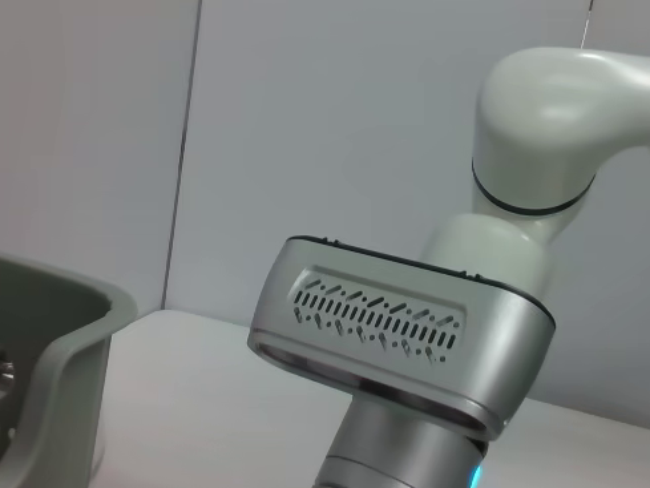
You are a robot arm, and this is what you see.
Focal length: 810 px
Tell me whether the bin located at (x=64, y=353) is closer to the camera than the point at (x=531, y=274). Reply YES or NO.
YES
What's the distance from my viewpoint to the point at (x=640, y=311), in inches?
Roughly 31.9 inches.
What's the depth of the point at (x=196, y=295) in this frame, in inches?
Its depth is about 35.7 inches.
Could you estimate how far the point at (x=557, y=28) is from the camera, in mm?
Estimated at 782 millimeters.
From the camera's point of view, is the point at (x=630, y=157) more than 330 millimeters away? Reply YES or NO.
YES
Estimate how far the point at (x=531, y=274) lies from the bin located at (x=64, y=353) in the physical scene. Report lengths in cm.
20.2 centimeters or so.
